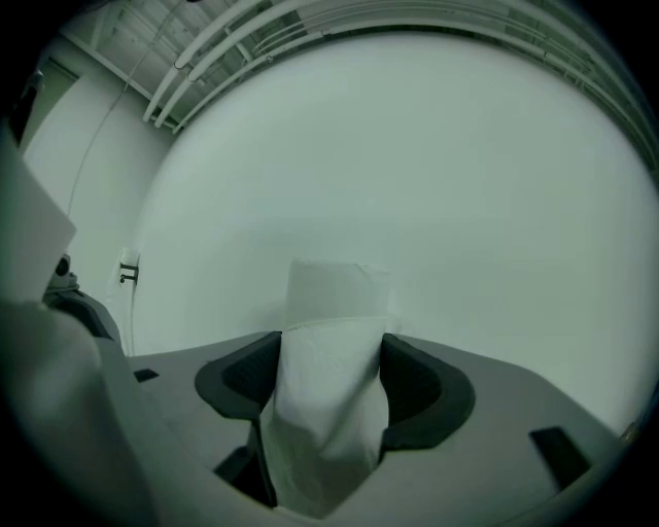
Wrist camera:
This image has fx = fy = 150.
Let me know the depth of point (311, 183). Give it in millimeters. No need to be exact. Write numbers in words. Two hundred eleven millimetres.
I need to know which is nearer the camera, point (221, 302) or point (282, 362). Point (282, 362).
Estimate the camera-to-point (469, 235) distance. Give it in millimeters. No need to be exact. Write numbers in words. One hundred thirty-five millimetres.
